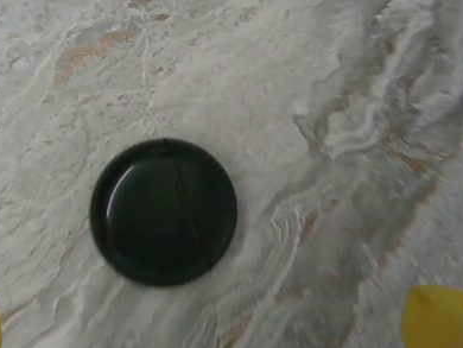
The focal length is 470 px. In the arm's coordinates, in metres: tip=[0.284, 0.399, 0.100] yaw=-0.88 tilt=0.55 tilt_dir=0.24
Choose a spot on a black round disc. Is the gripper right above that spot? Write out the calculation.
Black round disc: at (163, 212)
Where the gripper would land: (151, 253)
Offset right in the image ≈ 0.004 m
Offset up in the image ≈ 0.012 m
Image right, in the arm's axes = (cos(yaw), sin(yaw)) = (cos(-0.88), sin(-0.88)) = (0.637, -0.771)
Image up, in the arm's axes = (-sin(yaw), cos(yaw)) = (0.771, 0.637)
Move = offset right · image right + offset up · image up = 0.004 · (0.637, -0.771) + 0.012 · (0.771, 0.637) = (0.012, 0.005) m
Goal = tip + move = (0.284, 0.399) + (0.012, 0.005) = (0.296, 0.404) m
Distance to move = √(0.012² + 0.005²) = 0.013 m
Lined up (within 0.02 m)? 0.013 < 0.02, so yes
